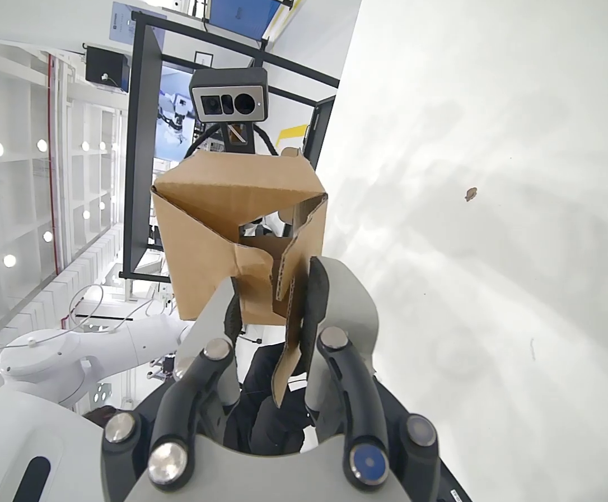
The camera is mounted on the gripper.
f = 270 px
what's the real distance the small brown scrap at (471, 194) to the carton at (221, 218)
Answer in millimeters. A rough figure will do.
273 mm
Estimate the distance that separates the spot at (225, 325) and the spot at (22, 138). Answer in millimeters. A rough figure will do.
5607 mm
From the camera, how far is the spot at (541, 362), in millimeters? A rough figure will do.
209 mm
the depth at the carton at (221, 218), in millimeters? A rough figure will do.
123 mm
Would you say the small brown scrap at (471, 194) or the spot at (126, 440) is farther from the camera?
The small brown scrap at (471, 194)
